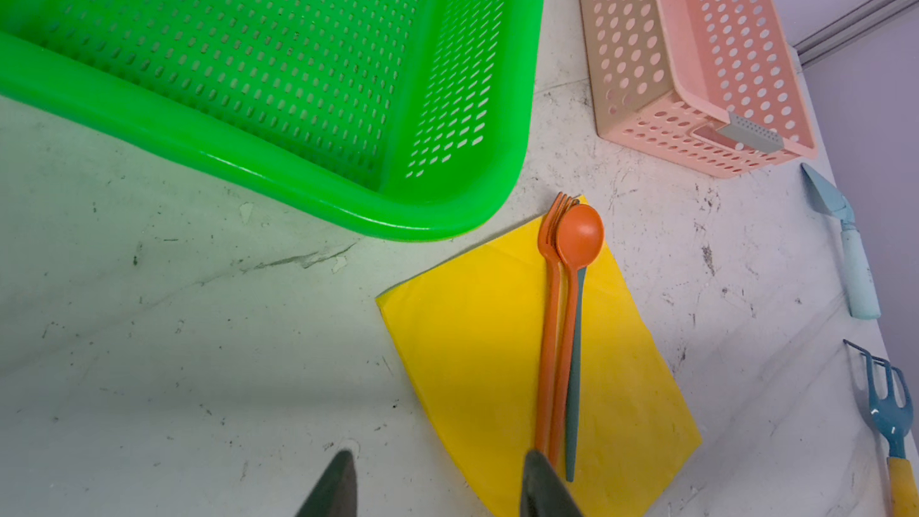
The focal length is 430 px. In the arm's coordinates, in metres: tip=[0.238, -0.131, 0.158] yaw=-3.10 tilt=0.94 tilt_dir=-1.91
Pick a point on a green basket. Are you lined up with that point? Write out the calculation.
Green basket: at (241, 155)
Spot straight below the gripper: (308, 447)
Offset right in the picture ≈ -0.051 m
Offset up in the picture ≈ 0.088 m
Picture right, in the arm's axes = (cos(yaw), sin(yaw)) = (cos(-3.10), sin(-3.10)) = (-0.999, -0.042)
Picture up, in the arm's axes = (-sin(yaw), cos(yaw)) = (0.042, -0.999)
Move = offset right * picture right + offset up * picture up = -0.051 * (-0.999, -0.042) + 0.088 * (0.042, -0.999) = (0.055, -0.086) m
Target = tip + move = (0.238, -0.131) + (0.055, -0.086) = (0.293, -0.217) m
Length of the move = sqrt(0.055^2 + (-0.086)^2) = 0.102 m
Lined up (within 0.02 m)? 0.102 >= 0.02, so no
